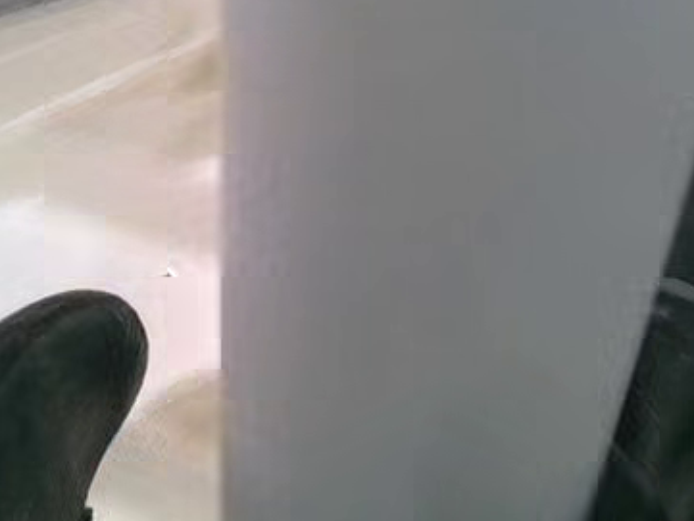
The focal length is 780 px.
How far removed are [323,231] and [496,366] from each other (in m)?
0.018

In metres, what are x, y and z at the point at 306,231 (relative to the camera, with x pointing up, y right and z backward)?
(0.002, -0.003, -0.063)

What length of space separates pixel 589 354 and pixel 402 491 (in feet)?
0.064

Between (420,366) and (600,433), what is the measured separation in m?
0.019

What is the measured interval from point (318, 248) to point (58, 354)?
32 mm

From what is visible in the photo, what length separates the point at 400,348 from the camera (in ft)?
0.206

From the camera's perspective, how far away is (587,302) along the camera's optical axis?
0.065m

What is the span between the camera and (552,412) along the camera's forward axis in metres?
0.067

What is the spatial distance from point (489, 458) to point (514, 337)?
1.1 centimetres

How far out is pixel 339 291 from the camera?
0.063 meters

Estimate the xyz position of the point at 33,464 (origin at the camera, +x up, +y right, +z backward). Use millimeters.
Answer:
(-18, -28, -68)

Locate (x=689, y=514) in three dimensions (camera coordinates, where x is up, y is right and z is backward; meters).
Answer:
(-0.022, 0.029, -0.069)

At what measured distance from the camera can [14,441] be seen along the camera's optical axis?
0.065m

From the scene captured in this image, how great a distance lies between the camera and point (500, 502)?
0.068 metres

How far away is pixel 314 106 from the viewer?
0.060m

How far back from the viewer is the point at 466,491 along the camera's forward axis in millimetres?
67

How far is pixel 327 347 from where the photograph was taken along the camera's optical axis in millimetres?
65
